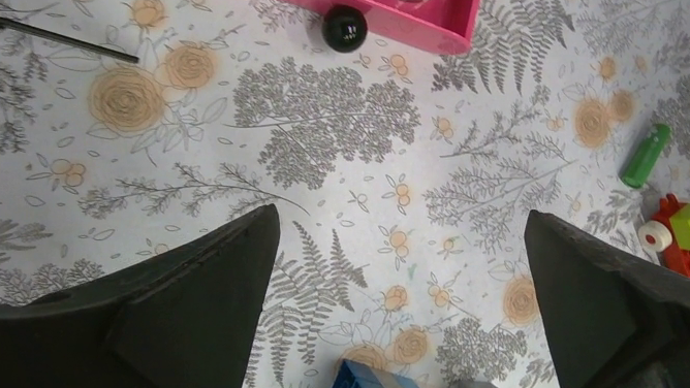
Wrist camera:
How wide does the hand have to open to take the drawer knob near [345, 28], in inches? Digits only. 1.1
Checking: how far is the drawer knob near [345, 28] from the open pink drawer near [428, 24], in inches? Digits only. 2.1
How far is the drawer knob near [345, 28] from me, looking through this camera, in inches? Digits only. 11.1
